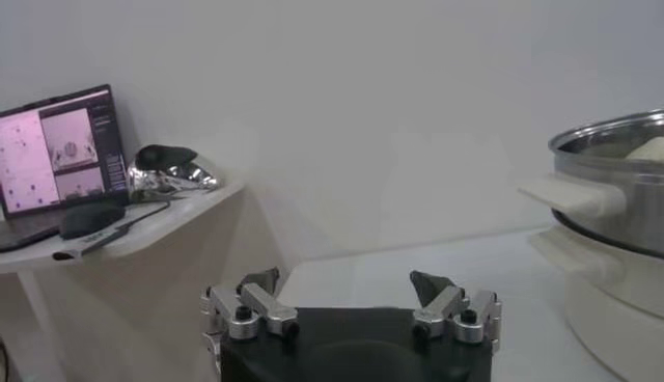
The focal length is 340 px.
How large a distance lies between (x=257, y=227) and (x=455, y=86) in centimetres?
50.8

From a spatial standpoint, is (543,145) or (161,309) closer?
(543,145)

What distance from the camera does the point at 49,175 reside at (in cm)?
81.2

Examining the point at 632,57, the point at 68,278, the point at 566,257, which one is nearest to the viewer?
the point at 566,257

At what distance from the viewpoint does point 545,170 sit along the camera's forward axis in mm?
656

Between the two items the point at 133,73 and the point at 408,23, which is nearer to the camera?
the point at 408,23

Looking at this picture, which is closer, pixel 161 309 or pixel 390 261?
pixel 390 261

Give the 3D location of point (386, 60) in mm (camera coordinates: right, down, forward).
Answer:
(105, -262, 658)

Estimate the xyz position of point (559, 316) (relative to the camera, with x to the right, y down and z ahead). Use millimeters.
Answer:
(282, 148, 421)

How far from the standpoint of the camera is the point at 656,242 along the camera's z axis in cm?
24.4

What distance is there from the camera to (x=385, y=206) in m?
0.72

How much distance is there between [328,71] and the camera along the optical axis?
68.0 cm

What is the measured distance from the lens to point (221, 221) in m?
0.79

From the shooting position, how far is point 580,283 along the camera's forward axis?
1.094 feet

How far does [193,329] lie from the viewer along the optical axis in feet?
2.82

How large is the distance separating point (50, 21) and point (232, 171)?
0.53 m

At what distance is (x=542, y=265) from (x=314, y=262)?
437 mm

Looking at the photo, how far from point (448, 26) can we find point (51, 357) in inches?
51.74

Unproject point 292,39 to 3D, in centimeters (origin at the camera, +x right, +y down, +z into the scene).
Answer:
(-8.0, -31.1, 67.9)

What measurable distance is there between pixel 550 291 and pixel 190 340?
31.90 inches

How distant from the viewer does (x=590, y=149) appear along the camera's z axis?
0.39 meters

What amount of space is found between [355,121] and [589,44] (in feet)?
1.42

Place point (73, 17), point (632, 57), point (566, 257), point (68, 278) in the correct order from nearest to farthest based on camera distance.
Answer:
1. point (566, 257)
2. point (632, 57)
3. point (73, 17)
4. point (68, 278)
